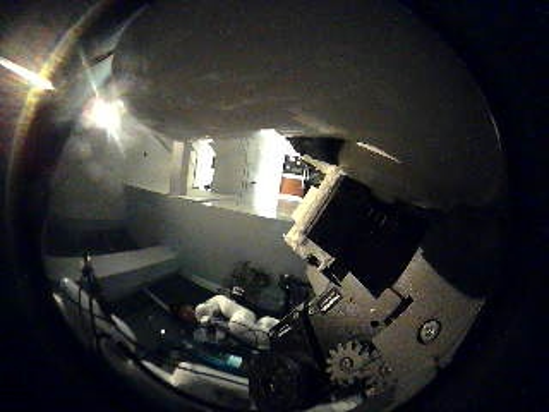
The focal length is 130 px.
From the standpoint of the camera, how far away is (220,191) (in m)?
4.238

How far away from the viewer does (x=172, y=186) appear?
266.1cm

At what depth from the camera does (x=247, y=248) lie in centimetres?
235.9

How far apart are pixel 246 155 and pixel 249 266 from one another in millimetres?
3392

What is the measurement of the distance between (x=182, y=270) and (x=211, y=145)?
13.581 feet

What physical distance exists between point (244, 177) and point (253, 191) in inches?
33.72

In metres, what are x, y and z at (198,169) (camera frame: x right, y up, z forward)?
(-2.921, 1.341, 4.523)

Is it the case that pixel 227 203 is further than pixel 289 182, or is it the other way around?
pixel 289 182

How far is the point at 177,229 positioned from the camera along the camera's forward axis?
259.5cm

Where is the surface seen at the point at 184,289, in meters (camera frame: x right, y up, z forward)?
(-2.049, -1.988, 2.249)

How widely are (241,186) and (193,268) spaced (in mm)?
2782

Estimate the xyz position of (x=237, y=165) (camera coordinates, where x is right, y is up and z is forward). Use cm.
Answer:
(-117.6, 125.5, 411.9)

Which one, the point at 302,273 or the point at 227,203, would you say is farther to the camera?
the point at 227,203

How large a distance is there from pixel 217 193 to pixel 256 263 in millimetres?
2926

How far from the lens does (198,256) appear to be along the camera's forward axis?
255.1 cm

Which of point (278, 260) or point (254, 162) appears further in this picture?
point (254, 162)

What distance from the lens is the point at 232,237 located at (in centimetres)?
239.4

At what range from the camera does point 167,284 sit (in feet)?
7.064

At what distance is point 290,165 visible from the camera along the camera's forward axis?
5.319 m

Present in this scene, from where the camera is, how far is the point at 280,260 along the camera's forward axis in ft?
7.484

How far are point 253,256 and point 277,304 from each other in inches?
49.10
